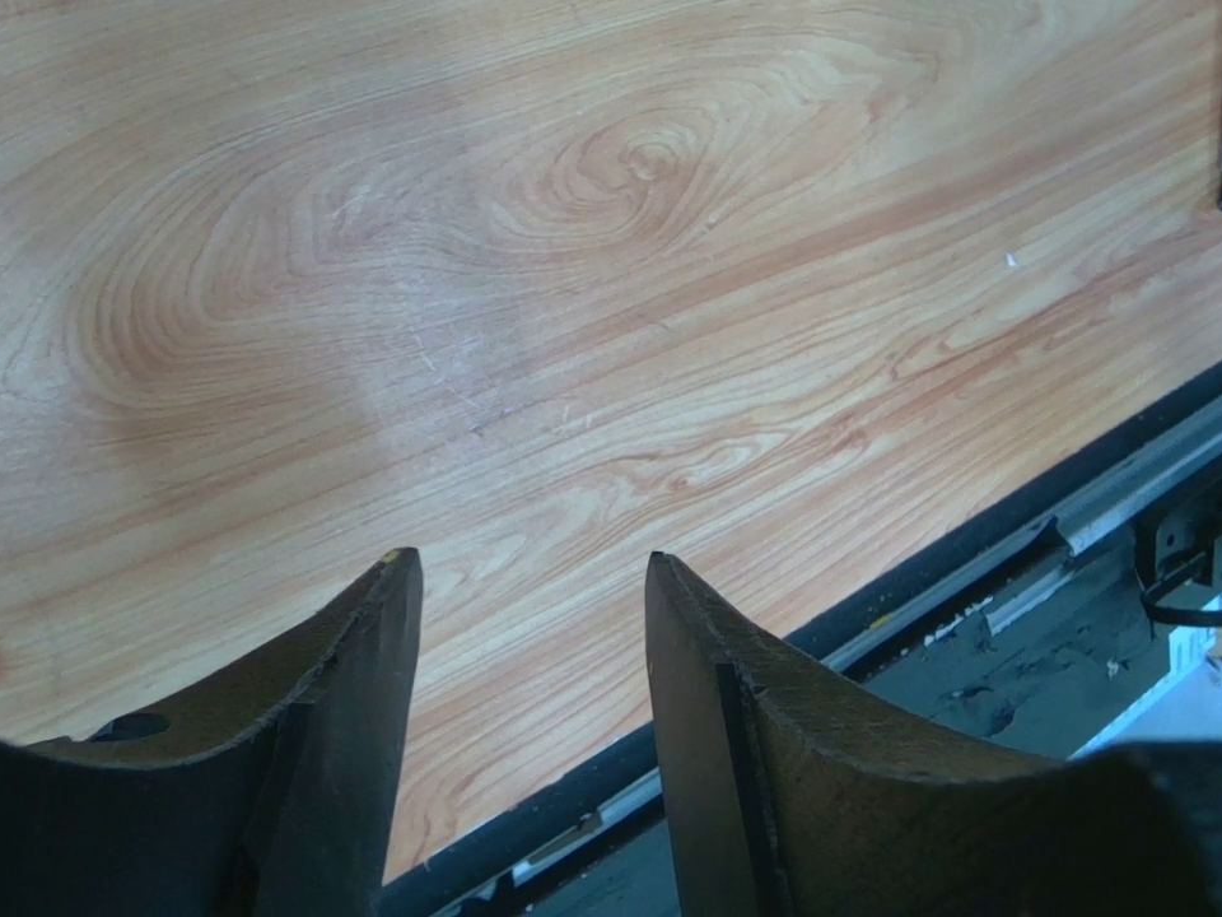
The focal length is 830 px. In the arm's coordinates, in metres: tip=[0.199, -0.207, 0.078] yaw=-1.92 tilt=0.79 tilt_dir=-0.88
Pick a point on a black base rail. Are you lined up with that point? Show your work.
Black base rail: pixel (1052, 534)
Where the gripper would land if it went straight down: (408, 486)
Error right in the picture ~ 0.292 m
Error up in the picture ~ -0.053 m
Picture right, in the arm's axes = (cos(yaw), sin(yaw)) = (cos(-1.92), sin(-1.92)) = (-0.342, -0.940)
Picture up, in the arm's axes = (-sin(yaw), cos(yaw)) = (0.940, -0.342)
Move = error right * picture right + error up * picture up = 0.292 * (-0.342, -0.940) + (-0.053) * (0.940, -0.342) = (-0.150, -0.256) m
New position = tip + move = (0.199, -0.207) + (-0.150, -0.256) = (0.049, -0.463) m
Distance to move = sqrt((-0.150)**2 + (-0.256)**2) = 0.297 m
Lined up (within 0.02 m)? 0.297 >= 0.02, so no
